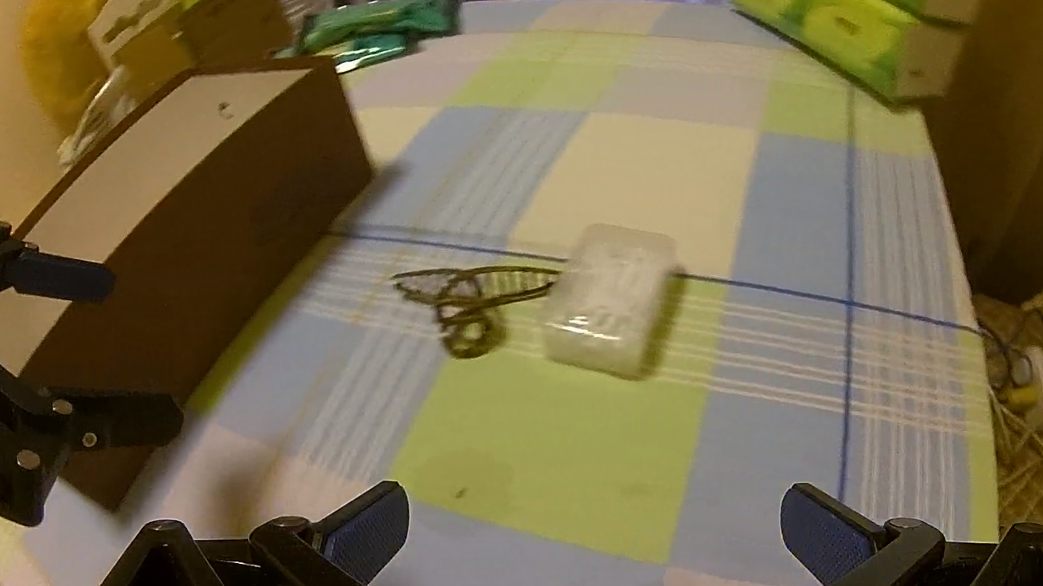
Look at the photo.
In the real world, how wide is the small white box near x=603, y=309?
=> approximately 60mm
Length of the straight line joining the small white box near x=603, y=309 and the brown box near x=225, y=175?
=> approximately 256mm
